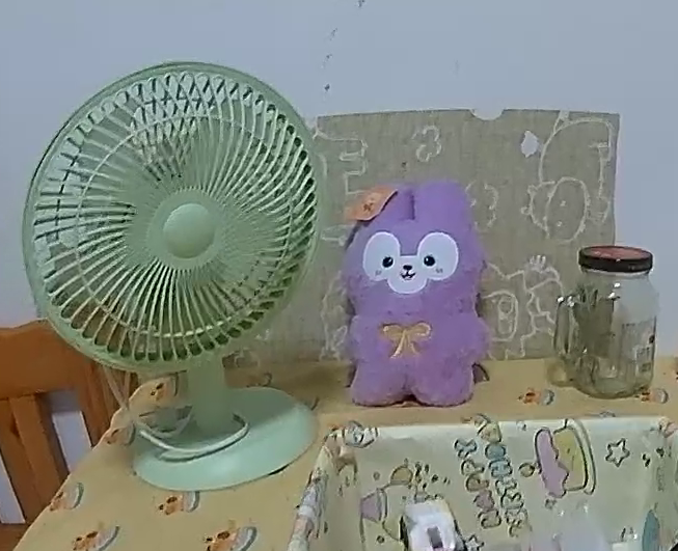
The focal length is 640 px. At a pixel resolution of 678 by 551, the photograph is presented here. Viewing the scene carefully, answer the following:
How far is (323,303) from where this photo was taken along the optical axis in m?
0.714

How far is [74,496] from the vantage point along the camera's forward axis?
1.659ft

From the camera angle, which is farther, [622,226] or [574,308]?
[622,226]

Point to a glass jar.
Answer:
(615, 324)

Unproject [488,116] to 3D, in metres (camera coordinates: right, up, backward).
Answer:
(0.148, 0.173, -0.653)

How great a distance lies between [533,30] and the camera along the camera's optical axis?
0.628 metres

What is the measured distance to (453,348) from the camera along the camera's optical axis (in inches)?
23.20

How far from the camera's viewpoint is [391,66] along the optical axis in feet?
2.146

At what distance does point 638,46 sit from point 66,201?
56.7cm

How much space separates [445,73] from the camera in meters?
0.649

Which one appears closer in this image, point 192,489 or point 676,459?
point 676,459

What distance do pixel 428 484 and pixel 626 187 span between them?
0.460m

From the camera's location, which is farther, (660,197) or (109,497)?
(660,197)

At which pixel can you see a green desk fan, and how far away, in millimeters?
(173, 262), 415 millimeters

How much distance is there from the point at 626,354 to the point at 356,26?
0.437 metres

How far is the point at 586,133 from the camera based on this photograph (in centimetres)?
64.3

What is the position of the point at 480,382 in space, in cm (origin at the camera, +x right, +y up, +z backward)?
(14.6, -11.0, -64.3)

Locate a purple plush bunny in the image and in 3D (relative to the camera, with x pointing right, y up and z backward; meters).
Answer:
(415,293), at (0.071, -0.017, -0.595)

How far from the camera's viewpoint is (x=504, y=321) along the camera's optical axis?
69.4 centimetres

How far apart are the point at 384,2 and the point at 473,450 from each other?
0.499 meters
